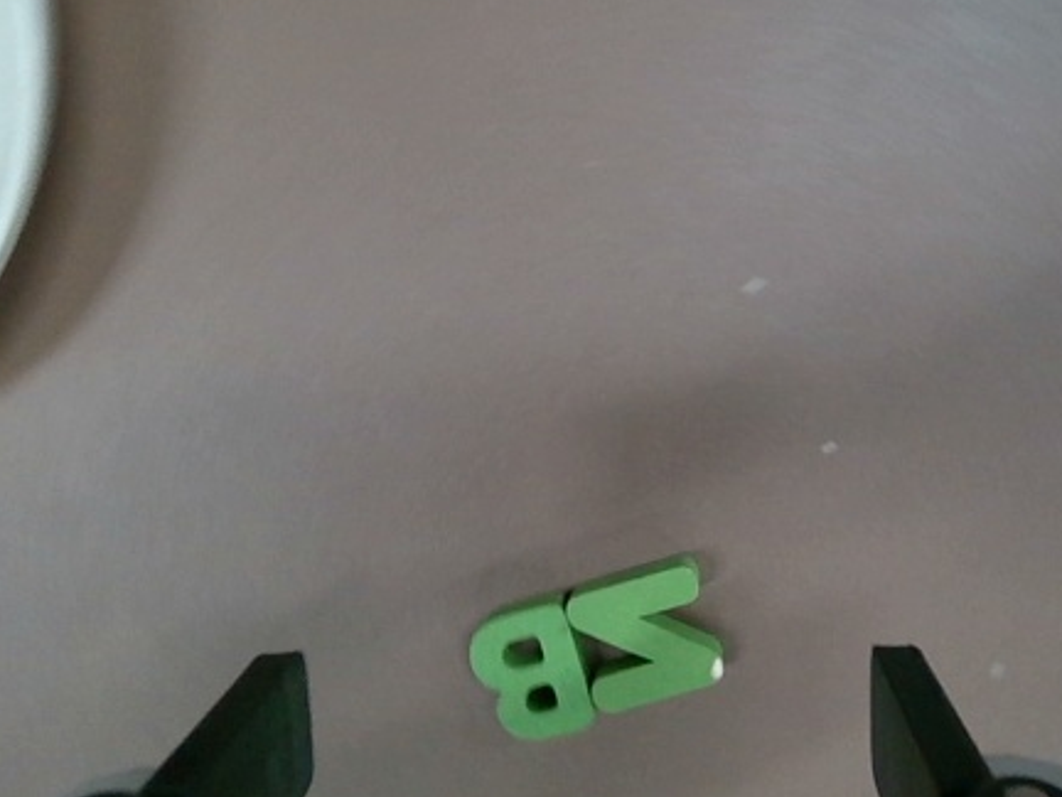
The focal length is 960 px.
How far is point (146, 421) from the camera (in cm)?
22.7
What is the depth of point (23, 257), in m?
0.225
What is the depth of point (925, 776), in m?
0.116
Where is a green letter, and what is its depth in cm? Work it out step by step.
Location: (677, 660)
Opposite edges: (627, 574), (663, 696)
Span in the image = √((663 − 627)² + (696 − 574)²) = 127 px
True span ≈ 3.0 cm
Depth = focal length × true span / span in the image = 960 × 3.0 / 127 = 22.7 cm
